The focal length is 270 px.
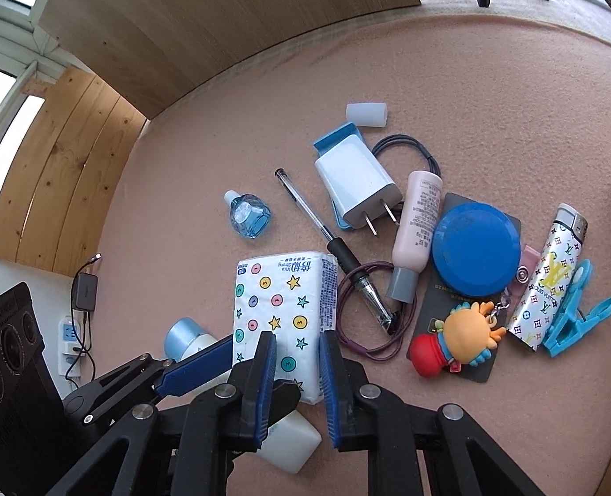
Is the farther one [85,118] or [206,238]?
[85,118]

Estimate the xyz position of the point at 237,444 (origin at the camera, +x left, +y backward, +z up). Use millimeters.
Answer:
(19, -60, -55)

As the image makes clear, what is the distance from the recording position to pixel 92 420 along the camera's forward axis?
8.2cm

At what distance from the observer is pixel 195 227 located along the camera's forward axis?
0.844 ft

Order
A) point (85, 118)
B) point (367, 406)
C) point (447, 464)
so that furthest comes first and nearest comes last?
point (85, 118) > point (367, 406) > point (447, 464)

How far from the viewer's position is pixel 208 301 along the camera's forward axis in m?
0.22

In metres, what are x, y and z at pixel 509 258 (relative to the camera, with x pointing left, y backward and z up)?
(-0.101, -0.107, -0.003)

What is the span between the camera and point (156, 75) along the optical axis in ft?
1.20

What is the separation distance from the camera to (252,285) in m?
0.14

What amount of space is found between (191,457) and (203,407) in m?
0.02

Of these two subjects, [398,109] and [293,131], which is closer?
[398,109]

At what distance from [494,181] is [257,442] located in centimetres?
17.4

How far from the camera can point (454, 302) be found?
12.8cm

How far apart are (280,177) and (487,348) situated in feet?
0.59

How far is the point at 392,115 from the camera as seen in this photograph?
0.18 m

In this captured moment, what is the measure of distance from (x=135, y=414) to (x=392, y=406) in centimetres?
7.8

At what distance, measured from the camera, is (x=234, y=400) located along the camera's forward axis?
0.07 metres

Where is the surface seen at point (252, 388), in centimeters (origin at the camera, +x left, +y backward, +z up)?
(1.6, -7.6, -4.4)

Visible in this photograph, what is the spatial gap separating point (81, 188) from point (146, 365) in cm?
48.1

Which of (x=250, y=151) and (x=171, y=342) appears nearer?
(x=171, y=342)

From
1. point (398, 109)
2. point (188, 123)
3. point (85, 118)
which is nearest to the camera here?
point (398, 109)

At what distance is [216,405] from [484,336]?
113 mm

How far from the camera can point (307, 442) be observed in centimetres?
12.6
